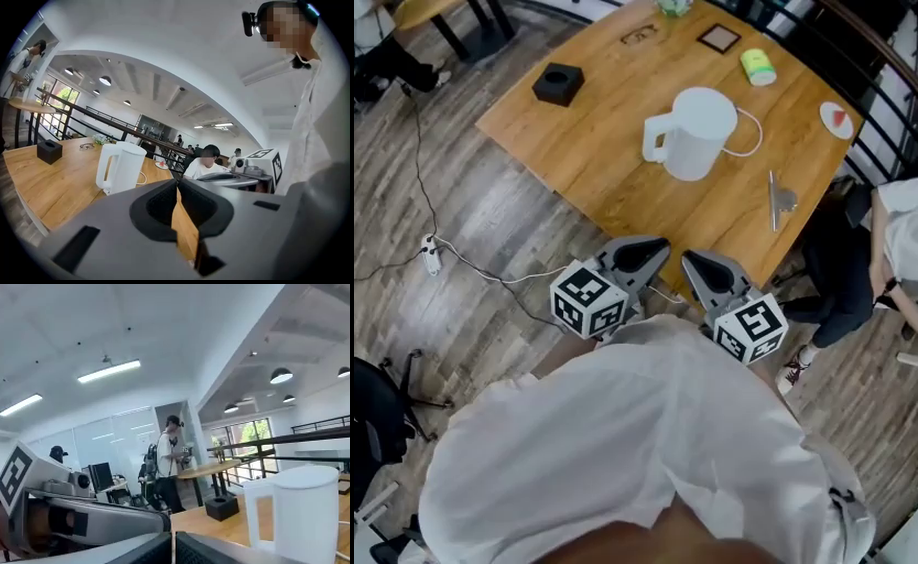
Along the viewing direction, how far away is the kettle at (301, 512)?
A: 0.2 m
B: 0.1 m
A
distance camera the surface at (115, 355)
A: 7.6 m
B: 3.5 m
B
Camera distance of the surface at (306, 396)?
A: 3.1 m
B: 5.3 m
B
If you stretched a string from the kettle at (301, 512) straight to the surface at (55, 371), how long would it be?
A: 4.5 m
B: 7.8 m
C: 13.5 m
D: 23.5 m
A
